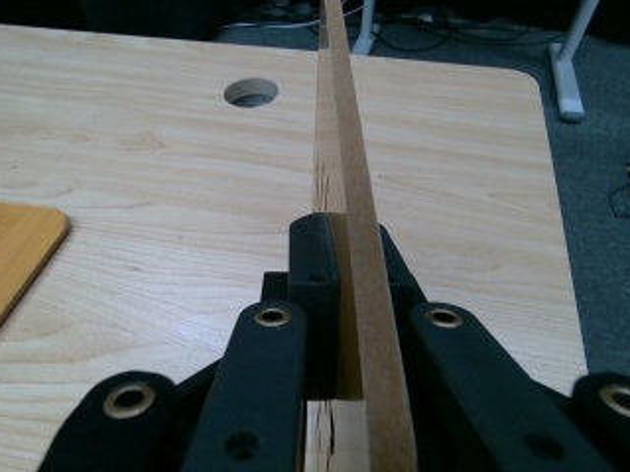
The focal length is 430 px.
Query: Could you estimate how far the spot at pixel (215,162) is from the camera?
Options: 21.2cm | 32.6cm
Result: 32.6cm
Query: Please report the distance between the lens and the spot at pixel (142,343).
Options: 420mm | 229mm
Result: 229mm
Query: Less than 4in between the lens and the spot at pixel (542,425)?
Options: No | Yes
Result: Yes
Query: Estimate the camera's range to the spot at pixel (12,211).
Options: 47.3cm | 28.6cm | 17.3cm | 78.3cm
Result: 28.6cm
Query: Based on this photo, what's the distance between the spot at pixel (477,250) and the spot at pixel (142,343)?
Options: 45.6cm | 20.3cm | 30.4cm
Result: 20.3cm
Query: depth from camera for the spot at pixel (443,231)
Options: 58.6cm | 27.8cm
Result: 27.8cm
